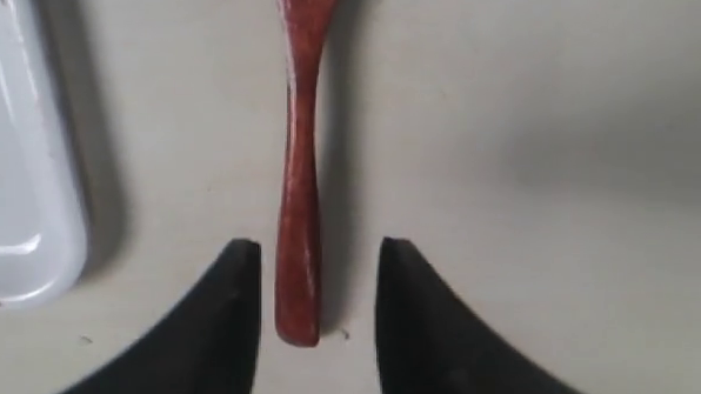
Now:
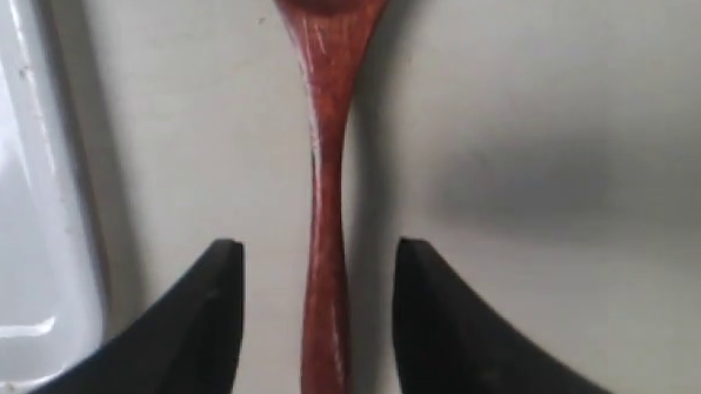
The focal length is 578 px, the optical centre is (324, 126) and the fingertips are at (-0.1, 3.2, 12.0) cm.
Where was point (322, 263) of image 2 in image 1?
[296, 187]
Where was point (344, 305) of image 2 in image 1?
[315, 224]
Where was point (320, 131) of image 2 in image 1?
[295, 65]
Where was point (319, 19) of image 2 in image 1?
out of view
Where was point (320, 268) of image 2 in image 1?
[294, 192]
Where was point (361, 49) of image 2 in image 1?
out of view
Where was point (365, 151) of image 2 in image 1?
[336, 85]
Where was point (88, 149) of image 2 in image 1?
[68, 74]
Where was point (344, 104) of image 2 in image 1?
[318, 40]
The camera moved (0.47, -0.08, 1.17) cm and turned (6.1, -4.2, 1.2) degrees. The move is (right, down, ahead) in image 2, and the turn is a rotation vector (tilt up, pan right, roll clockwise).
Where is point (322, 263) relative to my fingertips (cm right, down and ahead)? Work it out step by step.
Match in image 1: (296, 187)
Lens distortion: small
With the camera's turn undone = (296, 187) rotated by (-6.1, 4.2, -1.2) degrees = (340, 250)
Disparity in x = 340 - 322 = 18 px
Pixels from centre = 340 - 324 = 16 px
Depth = (focal length * move right - pixels from centre * move ahead) / disparity = (578 * 0.47 - 16 * 1.17) / 18 = (271.66 - 18.72) / 18 = 252.94 / 18 = 14.1 cm
Right of the camera = (x - centre x) * depth / focal length = (322 - 324) * 14.1 / 578 = 0.0 cm
Down from the camera = (y - centre y) * depth / focal length = (263 - 126) * 14.1 / 578 = 3.3 cm
From the fingertips = (right, down, depth) - fingertips = (0.0, 3.3, 14.1) - (-0.1, 3.2, 12.0) = (0.1, 0.1, 2.1) cm
Would closing now pinch that exact spot? no
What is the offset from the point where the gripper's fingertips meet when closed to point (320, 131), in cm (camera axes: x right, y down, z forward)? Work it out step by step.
Match in image 1: (295, 65)
Lens distortion: small
With the camera's turn undone = (295, 65) rotated by (-6.1, 4.2, -1.2) degrees = (337, 127)
Disparity in x = 337 - 320 = 17 px
Pixels from centre = 337 - 324 = 13 px
Depth = (focal length * move right - pixels from centre * move ahead) / disparity = (578 * 0.47 - 13 * 1.17) / 17 = (271.66 - 15.21) / 17 = 256.45 / 17 = 15.1 cm
Right of the camera = (x - centre x) * depth / focal length = (320 - 324) * 15.1 / 578 = -0.1 cm
Down from the camera = (y - centre y) * depth / focal length = (131 - 126) * 15.1 / 578 = 0.1 cm
From the fingertips = (right, down, depth) - fingertips = (-0.1, 0.1, 15.1) - (-0.1, 3.2, 12.0) = (0.0, -3.1, 3.1) cm
Would closing now pinch that exact spot? no
